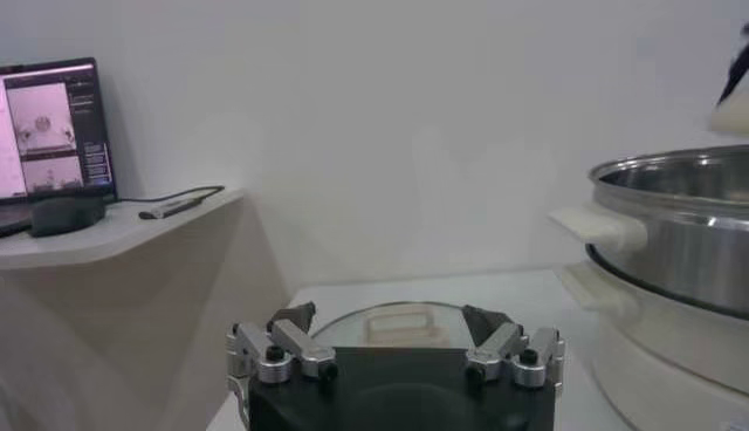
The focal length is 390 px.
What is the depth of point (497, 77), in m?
0.632
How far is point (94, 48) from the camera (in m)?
0.676
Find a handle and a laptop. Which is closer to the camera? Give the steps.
Handle: pixel (606, 230), depth: about 28.9 cm
Laptop: pixel (55, 156), depth: about 68.7 cm
Depths: 28.9 < 68.7
Answer: handle
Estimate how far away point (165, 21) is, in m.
0.655
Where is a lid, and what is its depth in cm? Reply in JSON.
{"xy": [383, 334], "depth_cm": 46.7}
